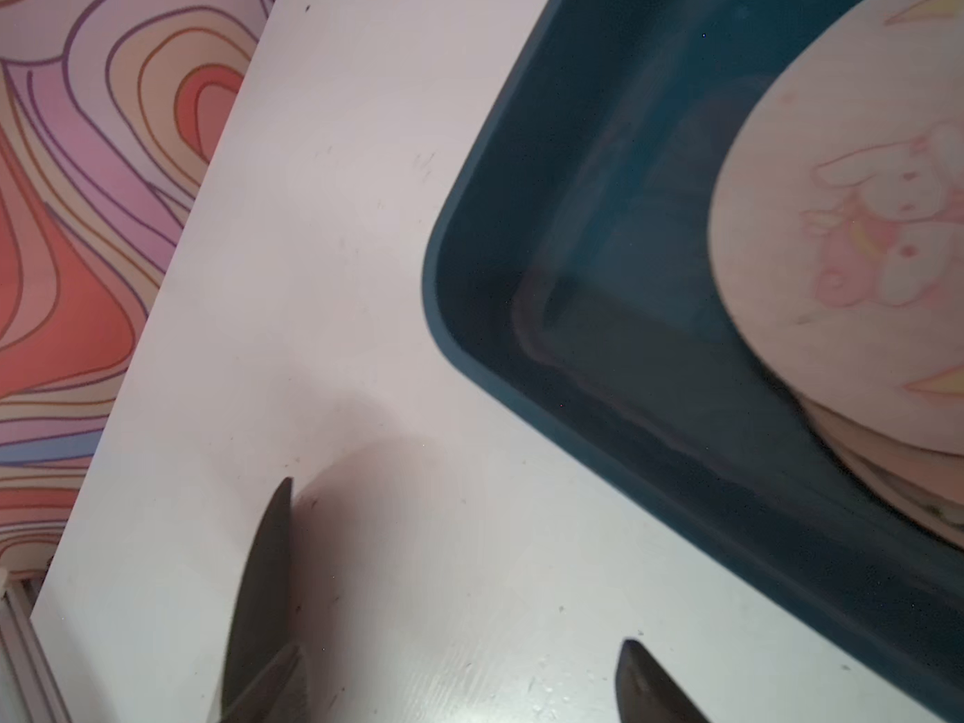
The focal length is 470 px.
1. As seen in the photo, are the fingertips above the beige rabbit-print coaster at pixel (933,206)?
no
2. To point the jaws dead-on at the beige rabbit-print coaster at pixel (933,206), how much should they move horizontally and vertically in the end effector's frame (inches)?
right: 6.1, up: 2.9
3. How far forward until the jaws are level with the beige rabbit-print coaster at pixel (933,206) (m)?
0.106
